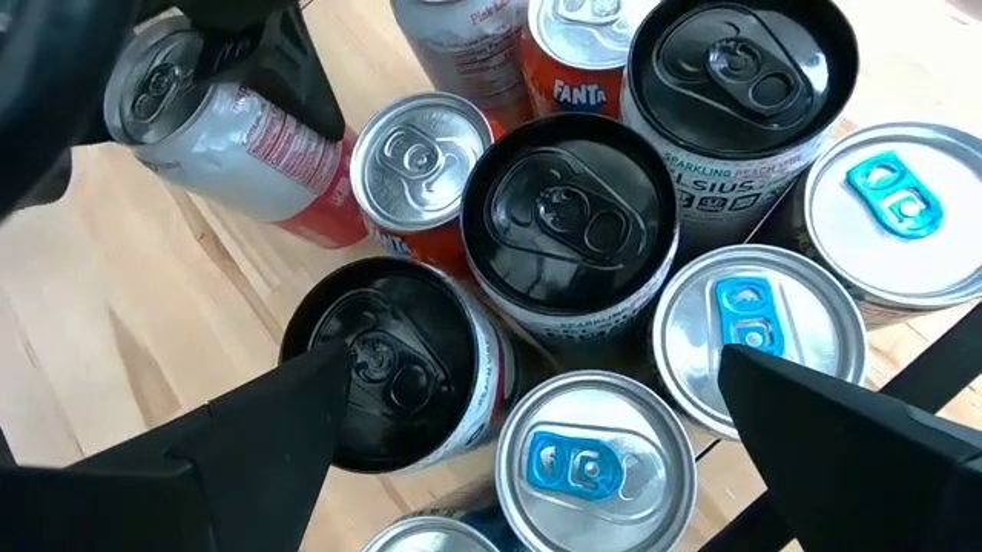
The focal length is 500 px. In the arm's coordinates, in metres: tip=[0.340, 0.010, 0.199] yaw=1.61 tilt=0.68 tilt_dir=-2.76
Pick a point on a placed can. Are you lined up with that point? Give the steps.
Placed can: at (594, 462)
Where the gripper would land if lowered vertically: (567, 372)
Gap right in the picture ≈ 0.007 m
Gap up in the picture ≈ -0.023 m
Picture right, in the arm's axes = (cos(yaw), sin(yaw)) = (cos(1.61), sin(1.61)) = (-0.039, 0.999)
Picture up, in the arm's axes = (-sin(yaw), cos(yaw)) = (-0.999, -0.039)
Move = gap right × picture right + gap up × picture up = 0.007 × (-0.039, 0.999) + (-0.023) × (-0.999, -0.039) = (0.023, 0.008) m
New position = tip + move = (0.340, 0.010) + (0.023, 0.008) = (0.363, 0.018) m
Length of the move = √(0.023² + 0.008²) = 0.024 m
Lined up (within 0.02 m)? 0.024 ≥ 0.02, so no
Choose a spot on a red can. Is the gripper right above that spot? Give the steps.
Red can: at (577, 32)
Where the gripper would land if lowered vertically: (567, 372)
Gap right in the picture ≈ 0.006 m
Gap up in the picture ≈ 0.121 m
Picture right, in the arm's axes = (cos(yaw), sin(yaw)) = (cos(1.61), sin(1.61)) = (-0.039, 0.999)
Picture up, in the arm's axes = (-sin(yaw), cos(yaw)) = (-0.999, -0.039)
Move = gap right × picture right + gap up × picture up = 0.006 × (-0.039, 0.999) + 0.121 × (-0.999, -0.039) = (-0.121, 0.001) m
New position = tip + move = (0.340, 0.010) + (-0.121, 0.001) = (0.219, 0.011) m
Length of the move = √((-0.121)² + 0.001²) = 0.121 m
Lined up (within 0.02 m)? 0.121 ≥ 0.02, so no
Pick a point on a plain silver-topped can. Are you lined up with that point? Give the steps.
Plain silver-topped can: at (878, 216)
Where the gripper would land if lowered vertically: (567, 372)
Gap right in the picture ≈ 0.085 m
Gap up in the picture ≈ 0.041 m
Picture right, in the arm's axes = (cos(yaw), sin(yaw)) = (cos(1.61), sin(1.61)) = (-0.039, 0.999)
Picture up, in the arm's axes = (-sin(yaw), cos(yaw)) = (-0.999, -0.039)
Move = gap right × picture right + gap up × picture up = 0.085 × (-0.039, 0.999) + 0.041 × (-0.999, -0.039) = (-0.044, 0.083) m
New position = tip + move = (0.340, 0.010) + (-0.044, 0.083) = (0.296, 0.093) m
Length of the move = √((-0.044)² + 0.083²) = 0.094 m
Lined up (within 0.02 m)? 0.094 ≥ 0.02, so no
